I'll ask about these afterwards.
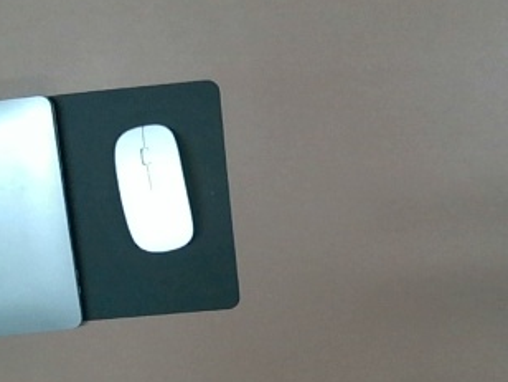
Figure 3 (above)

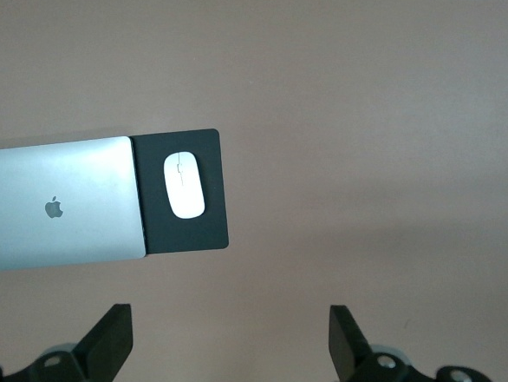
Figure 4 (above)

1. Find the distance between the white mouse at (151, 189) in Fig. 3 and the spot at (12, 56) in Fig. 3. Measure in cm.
17.4
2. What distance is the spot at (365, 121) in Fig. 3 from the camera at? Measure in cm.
57.2
